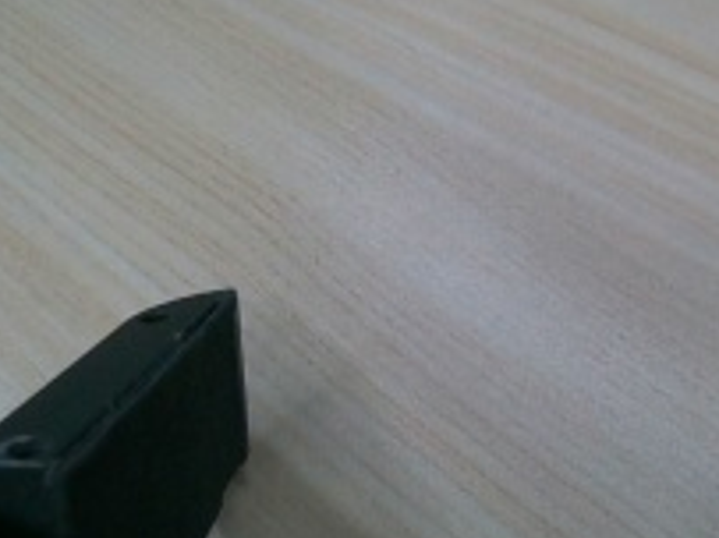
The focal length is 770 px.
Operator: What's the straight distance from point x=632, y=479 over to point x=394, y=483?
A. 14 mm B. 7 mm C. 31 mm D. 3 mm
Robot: C
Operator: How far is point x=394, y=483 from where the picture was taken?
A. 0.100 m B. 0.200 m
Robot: A
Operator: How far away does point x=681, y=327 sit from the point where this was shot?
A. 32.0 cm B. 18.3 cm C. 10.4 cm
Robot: C
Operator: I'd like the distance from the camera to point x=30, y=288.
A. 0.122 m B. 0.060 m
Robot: A
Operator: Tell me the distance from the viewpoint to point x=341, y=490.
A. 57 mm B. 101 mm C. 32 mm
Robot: B
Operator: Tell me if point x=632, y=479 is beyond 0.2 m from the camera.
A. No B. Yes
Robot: A
